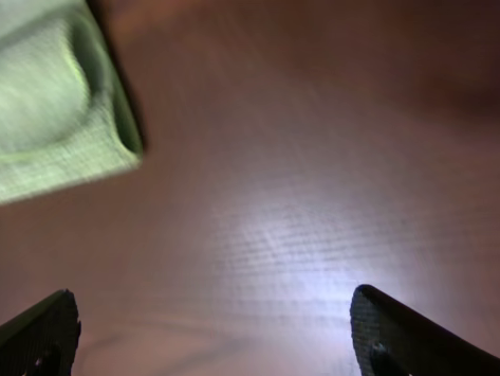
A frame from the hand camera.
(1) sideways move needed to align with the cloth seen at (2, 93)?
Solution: Around 123 millimeters left.
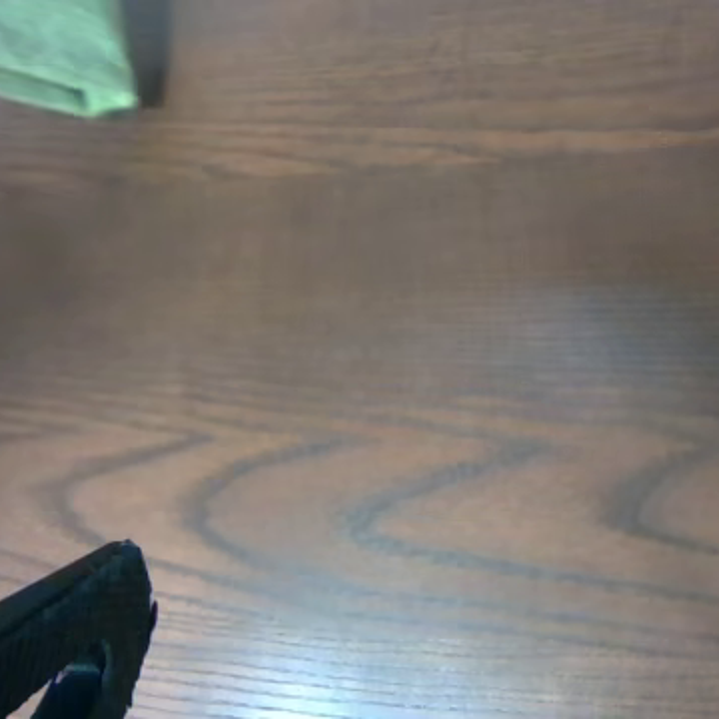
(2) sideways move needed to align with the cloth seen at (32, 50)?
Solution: Around 256 millimeters left.
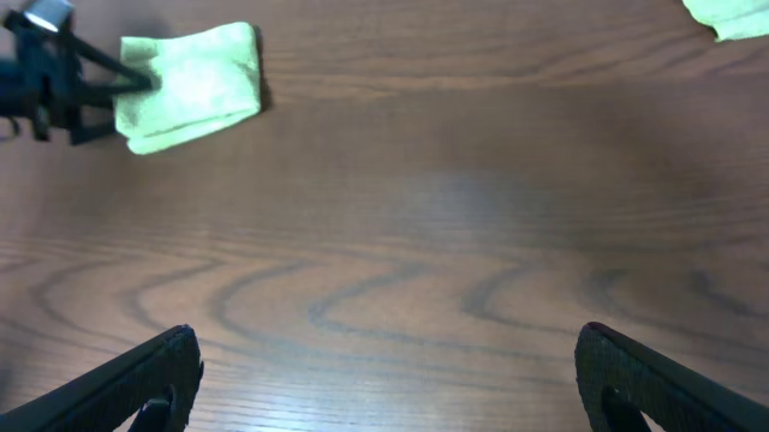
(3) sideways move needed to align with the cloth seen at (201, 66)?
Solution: Around 195 millimeters left.
